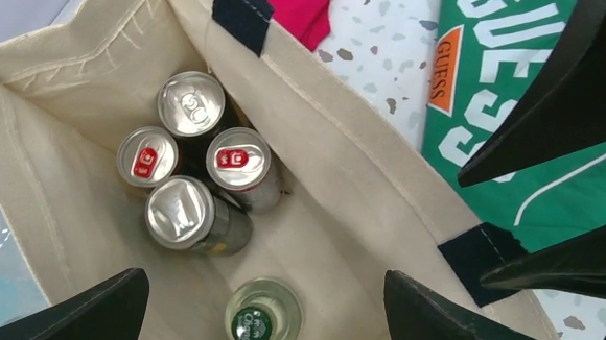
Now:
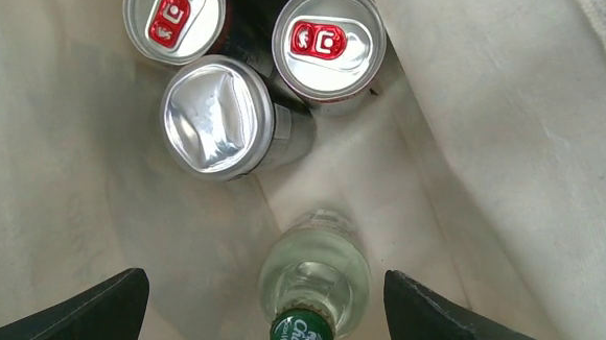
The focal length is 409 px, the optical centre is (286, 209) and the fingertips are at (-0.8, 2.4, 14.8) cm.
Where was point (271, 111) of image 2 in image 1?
[212, 200]
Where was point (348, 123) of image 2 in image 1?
[274, 217]
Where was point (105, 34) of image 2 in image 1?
[107, 175]
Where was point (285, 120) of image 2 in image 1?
[223, 208]
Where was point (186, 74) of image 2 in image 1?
[158, 189]
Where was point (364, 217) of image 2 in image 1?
[301, 280]
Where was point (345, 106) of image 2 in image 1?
[268, 203]
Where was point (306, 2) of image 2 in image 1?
[222, 140]
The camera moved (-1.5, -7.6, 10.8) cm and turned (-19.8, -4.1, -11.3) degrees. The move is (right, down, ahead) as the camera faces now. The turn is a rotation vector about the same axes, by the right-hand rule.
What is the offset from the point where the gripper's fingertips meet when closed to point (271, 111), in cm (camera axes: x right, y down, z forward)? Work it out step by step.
Match in image 1: (212, 200)
Lens distortion: small
Without the rotation = (212, 200) rotated by (19.8, 4.1, 11.3) degrees = (256, 40)
Disparity in y = 40 - 111 = -71 px
Pixels from centre = 40 - 209 = -169 px
Depth = (focal length * move down - pixels from centre * move ahead) / disparity = (409 * (-7.6) - (-169) * 10.8) / (-71) = (-3108.4 - (-1825.2)) / (-71) = -1283.2 / (-71) = 18.1 cm
Right of the camera = (x - centre x) * depth / focal length = (271 - 286) * 18.1 / 409 = -0.7 cm
Down from the camera = (y - centre y) * depth / focal length = (111 - 209) * 18.1 / 409 = -4.3 cm
Offset = (right, down, depth) - fingertips = (-0.7, -4.3, 18.1) - (-0.8, 2.4, 14.8) = (0.1, -6.7, 3.3) cm
Is that point where the fingertips would close? no
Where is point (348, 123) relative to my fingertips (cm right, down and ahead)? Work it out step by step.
Match in image 1: (274, 217)
Lens distortion: small
Without the rotation = (274, 217) rotated by (19.8, 4.1, 11.3) degrees = (317, 72)
Disparity in y = 72 - 123 = -51 px
Pixels from centre = 72 - 209 = -137 px
Depth = (focal length * move down - pixels from centre * move ahead) / disparity = (409 * (-7.6) - (-137) * 10.8) / (-51) = (-3108.4 - (-1479.6)) / (-51) = -1628.8 / (-51) = 31.9 cm
Right of the camera = (x - centre x) * depth / focal length = (348 - 286) * 31.9 / 409 = 4.8 cm
Down from the camera = (y - centre y) * depth / focal length = (123 - 209) * 31.9 / 409 = -6.7 cm
Offset = (right, down, depth) - fingertips = (4.8, -6.7, 31.9) - (-0.8, 2.4, 14.8) = (5.6, -9.1, 17.1) cm
Is that point where the fingertips would close? no
